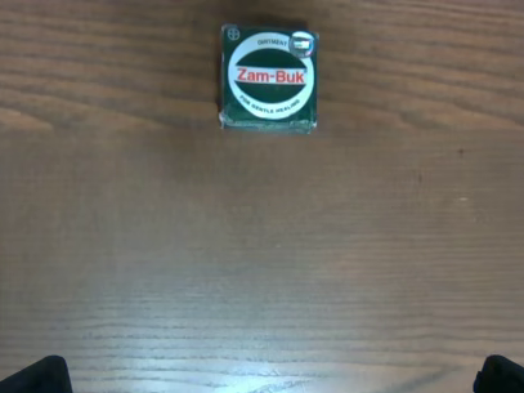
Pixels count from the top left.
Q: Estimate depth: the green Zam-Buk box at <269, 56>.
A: 26.9 centimeters
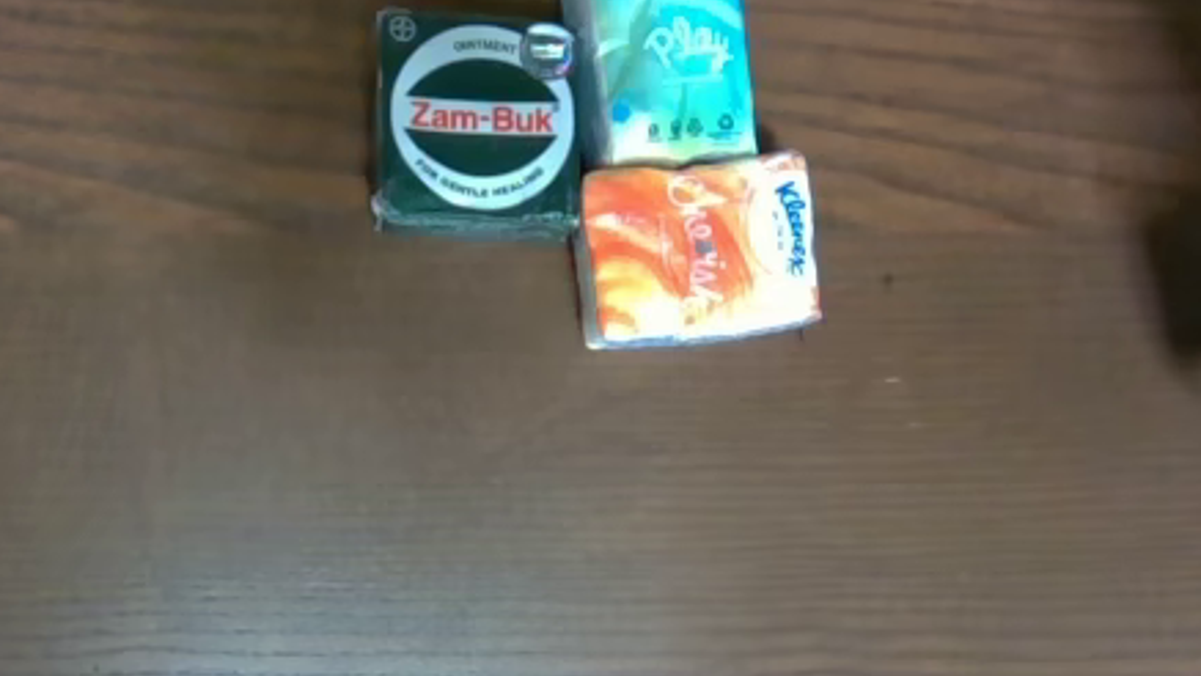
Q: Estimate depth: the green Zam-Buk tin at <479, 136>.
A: 27.0 centimeters
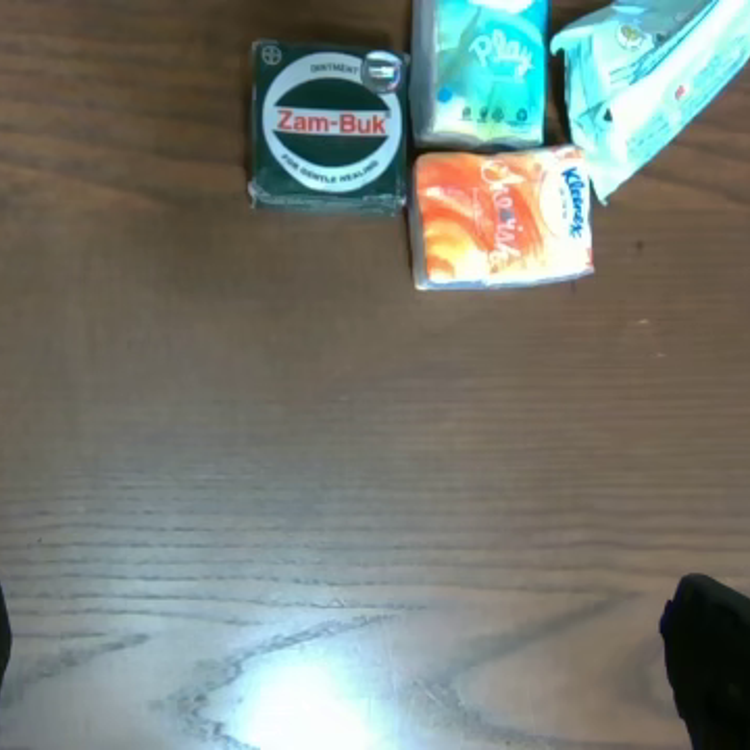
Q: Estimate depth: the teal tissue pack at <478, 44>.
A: 26.8 centimeters
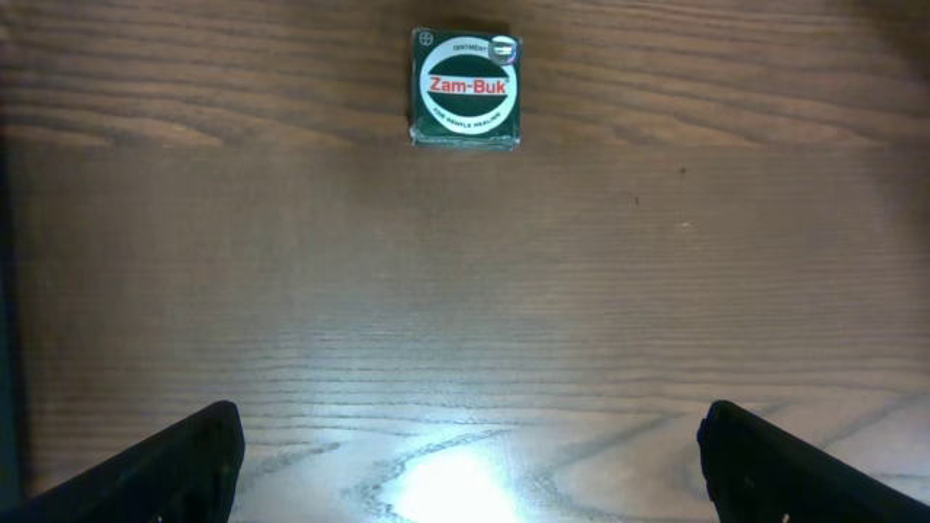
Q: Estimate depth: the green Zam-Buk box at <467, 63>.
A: 26.9 centimeters
